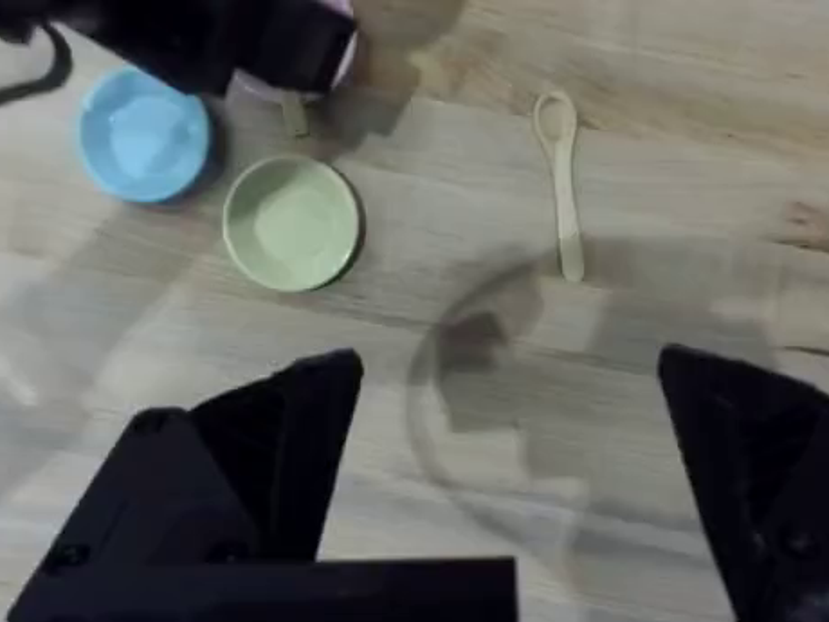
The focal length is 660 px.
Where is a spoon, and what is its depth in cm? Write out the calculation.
Pixel: (555, 110)
Edge pixels: (554, 92), (561, 269)
Apparent span = √((561 - 554)² + (269 - 92)²) = 177 px
Physical span ≈ 10.2 cm
Distance = focal length × physical span / apparent span = 660 × 10.2 / 177 = 38.0 cm
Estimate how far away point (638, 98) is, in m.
0.384
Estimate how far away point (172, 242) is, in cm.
39.5
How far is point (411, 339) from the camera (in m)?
0.395
